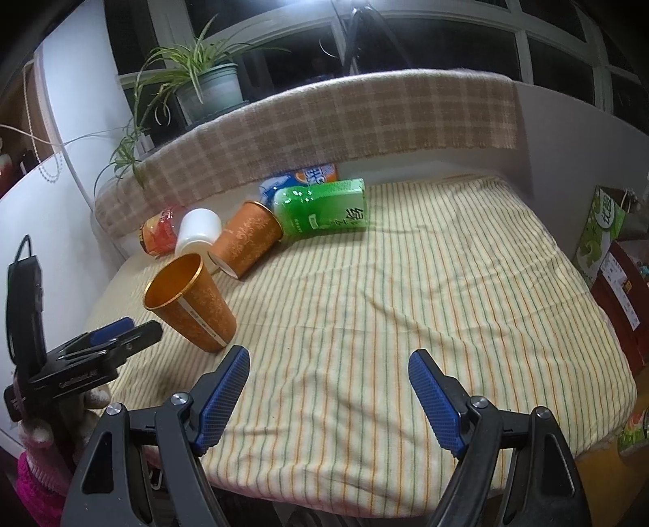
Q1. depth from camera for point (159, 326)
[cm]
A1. 17.0

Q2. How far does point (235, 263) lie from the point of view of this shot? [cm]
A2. 28.2

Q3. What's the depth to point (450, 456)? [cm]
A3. 11.7

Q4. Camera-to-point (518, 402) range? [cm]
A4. 12.4

